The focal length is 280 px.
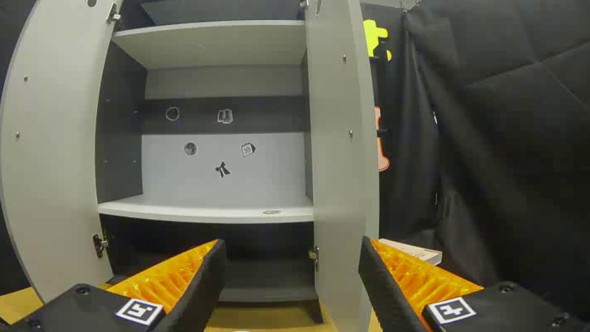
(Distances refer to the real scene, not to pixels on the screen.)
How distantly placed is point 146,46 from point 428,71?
3.680ft

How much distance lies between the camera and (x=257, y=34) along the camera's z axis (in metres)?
0.55

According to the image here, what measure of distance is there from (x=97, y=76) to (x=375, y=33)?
119.6cm

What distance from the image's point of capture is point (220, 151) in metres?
0.75

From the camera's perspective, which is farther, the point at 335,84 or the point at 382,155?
the point at 382,155

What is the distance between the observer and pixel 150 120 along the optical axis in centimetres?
72.2

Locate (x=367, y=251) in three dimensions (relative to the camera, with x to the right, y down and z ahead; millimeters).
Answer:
(40, 55, 140)

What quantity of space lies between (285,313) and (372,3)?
5.075 ft

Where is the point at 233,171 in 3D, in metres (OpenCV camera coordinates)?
(-0.175, 0.019, 0.759)

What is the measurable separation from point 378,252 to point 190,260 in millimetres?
98

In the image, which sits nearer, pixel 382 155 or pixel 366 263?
pixel 366 263

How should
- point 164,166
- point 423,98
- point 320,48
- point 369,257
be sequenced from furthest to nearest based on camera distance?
point 423,98 → point 164,166 → point 320,48 → point 369,257

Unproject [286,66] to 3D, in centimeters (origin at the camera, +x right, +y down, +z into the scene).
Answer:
(-2.6, -34.5, 77.0)

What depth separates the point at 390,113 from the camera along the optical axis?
1.11 m

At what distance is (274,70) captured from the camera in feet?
2.51

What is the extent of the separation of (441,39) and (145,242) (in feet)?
4.55

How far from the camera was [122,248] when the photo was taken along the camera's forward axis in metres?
0.53

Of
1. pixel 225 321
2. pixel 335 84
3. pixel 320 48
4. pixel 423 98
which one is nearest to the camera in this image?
pixel 335 84

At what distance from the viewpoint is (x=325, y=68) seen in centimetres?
35.9

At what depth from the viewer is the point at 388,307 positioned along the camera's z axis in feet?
0.31

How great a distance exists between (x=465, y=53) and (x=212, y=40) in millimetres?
884

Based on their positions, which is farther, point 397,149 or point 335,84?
point 397,149

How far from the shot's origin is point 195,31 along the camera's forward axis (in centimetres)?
51.0
